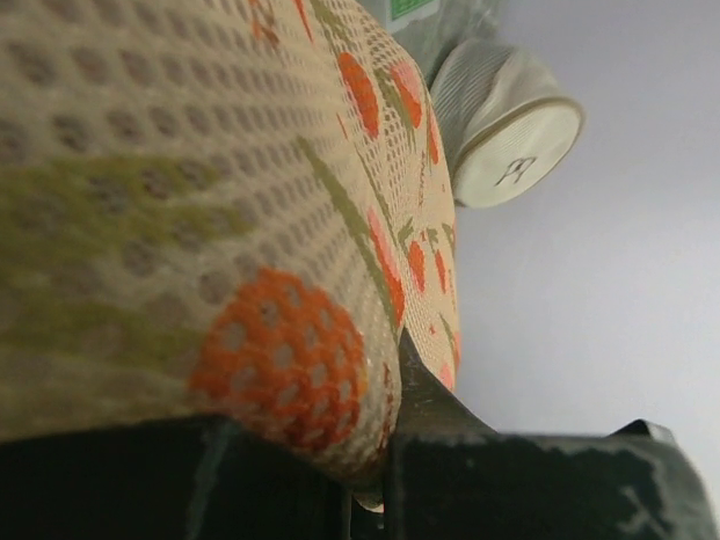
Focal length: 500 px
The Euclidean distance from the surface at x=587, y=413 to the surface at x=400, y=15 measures 55 centimetres.
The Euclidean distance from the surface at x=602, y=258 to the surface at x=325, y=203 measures 65 centimetres.
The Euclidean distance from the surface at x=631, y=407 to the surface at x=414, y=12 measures 55 centimetres.
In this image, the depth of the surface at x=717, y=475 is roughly 58 centimetres.
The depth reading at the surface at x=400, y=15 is 36 centimetres.
